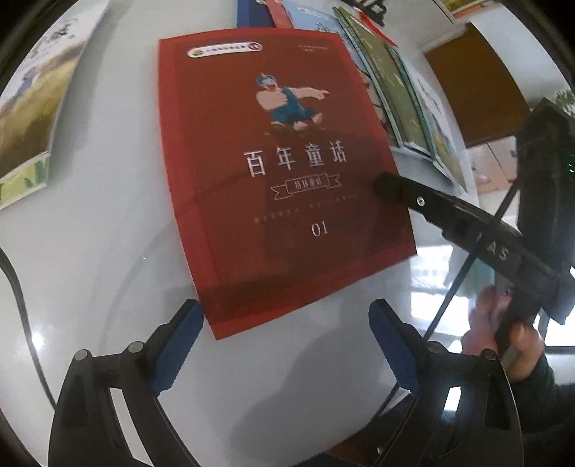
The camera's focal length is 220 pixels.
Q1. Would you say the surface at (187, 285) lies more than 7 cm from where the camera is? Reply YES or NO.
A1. YES.

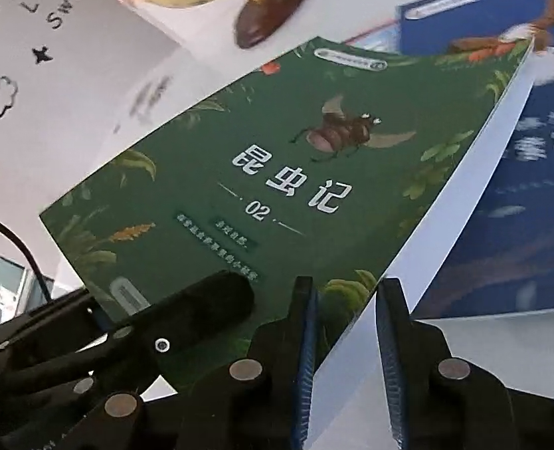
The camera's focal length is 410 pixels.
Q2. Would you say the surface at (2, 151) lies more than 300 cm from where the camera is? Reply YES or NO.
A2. NO.

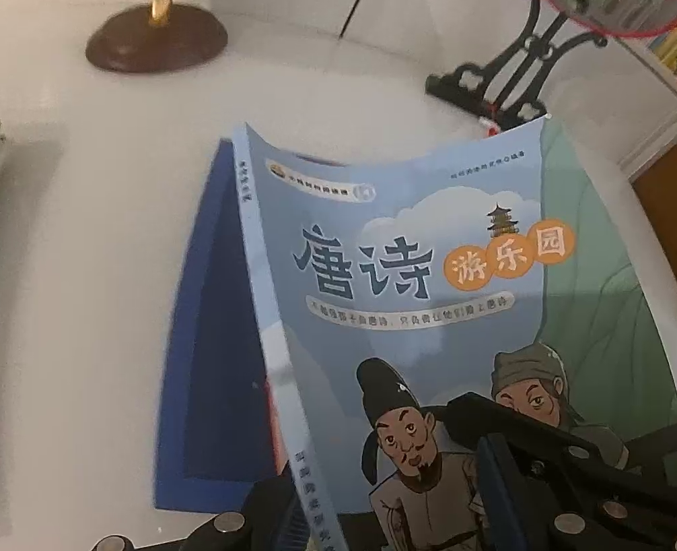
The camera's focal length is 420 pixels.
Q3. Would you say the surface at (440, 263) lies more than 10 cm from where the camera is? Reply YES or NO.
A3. YES.

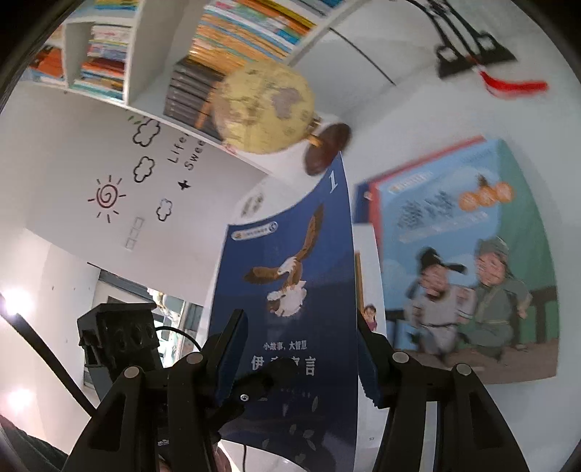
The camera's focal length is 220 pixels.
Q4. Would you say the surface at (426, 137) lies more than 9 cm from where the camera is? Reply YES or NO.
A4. YES.

